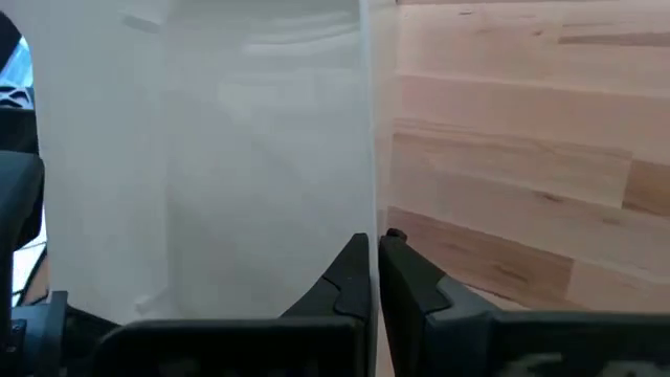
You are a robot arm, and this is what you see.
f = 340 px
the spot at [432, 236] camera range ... 29 cm.
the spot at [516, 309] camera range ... 25 cm.
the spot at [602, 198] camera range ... 25 cm.
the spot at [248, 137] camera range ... 23 cm.
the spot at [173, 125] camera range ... 23 cm.
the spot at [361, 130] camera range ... 23 cm.
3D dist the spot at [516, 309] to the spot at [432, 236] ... 8 cm.
